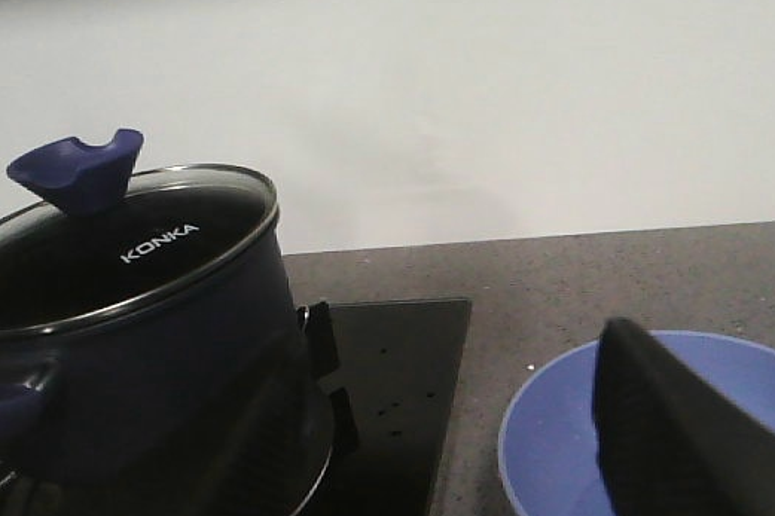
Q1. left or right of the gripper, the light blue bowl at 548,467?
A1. right

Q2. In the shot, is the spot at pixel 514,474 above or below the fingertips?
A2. below

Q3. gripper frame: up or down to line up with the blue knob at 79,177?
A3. down

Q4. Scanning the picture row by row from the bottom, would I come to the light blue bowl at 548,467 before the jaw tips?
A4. yes

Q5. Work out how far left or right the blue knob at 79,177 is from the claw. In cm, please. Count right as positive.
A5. -17.0

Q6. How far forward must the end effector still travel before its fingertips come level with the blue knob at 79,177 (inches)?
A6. 8.6

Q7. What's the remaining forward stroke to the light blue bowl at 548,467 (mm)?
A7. 166

